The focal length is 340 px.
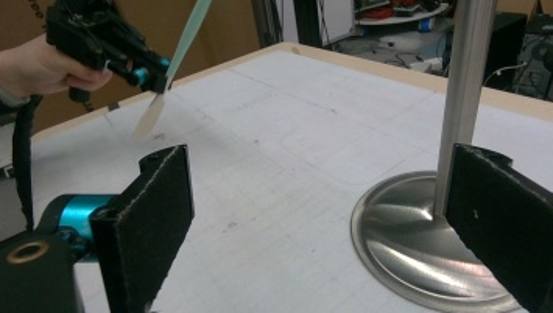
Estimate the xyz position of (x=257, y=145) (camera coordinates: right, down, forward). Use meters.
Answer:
(-0.023, -0.014, 0.432)

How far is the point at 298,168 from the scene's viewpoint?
0.374m

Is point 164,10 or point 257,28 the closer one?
point 164,10

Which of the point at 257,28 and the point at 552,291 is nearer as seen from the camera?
the point at 552,291

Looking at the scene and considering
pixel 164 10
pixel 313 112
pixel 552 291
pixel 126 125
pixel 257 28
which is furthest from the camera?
pixel 257 28

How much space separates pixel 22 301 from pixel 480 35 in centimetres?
22.5

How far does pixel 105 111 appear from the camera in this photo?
2.096ft

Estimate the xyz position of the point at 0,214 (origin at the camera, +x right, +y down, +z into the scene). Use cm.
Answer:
(-136.9, 28.6, 170.1)

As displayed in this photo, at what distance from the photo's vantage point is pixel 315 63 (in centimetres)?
65.2

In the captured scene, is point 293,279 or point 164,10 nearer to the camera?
point 293,279

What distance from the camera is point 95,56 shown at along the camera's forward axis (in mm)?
334

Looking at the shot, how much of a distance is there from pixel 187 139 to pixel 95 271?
0.222 metres

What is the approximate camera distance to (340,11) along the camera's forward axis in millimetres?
2954

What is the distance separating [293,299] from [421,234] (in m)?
0.112

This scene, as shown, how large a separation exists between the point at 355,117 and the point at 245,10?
1.760 metres

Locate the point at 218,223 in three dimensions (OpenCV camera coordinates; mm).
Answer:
(-54, 63, 323)

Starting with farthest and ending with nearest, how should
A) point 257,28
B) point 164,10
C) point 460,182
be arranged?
1. point 257,28
2. point 164,10
3. point 460,182

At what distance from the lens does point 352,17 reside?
3040mm

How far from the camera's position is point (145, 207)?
2.94 inches

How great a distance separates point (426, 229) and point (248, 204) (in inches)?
6.43

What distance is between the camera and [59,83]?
391 millimetres

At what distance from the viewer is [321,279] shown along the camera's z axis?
0.252 meters

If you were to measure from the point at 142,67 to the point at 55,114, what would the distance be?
5.648ft
